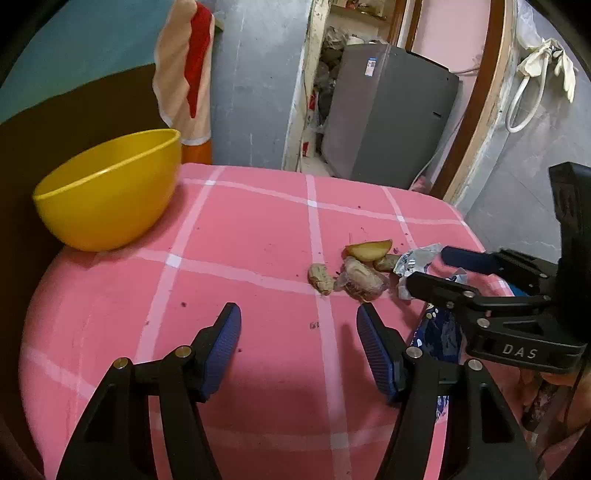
Prompt: Estimate how far from the lens the point at (373, 322) is.
Response: 9.5 cm

Prompt: Find the real distance, not the image one, between the point at (373, 322) and the point at (192, 196).
Response: 18.2 cm

Prompt: Is the camera more than 9 cm away from the point at (440, 271)? (Y/N)
Response: Y

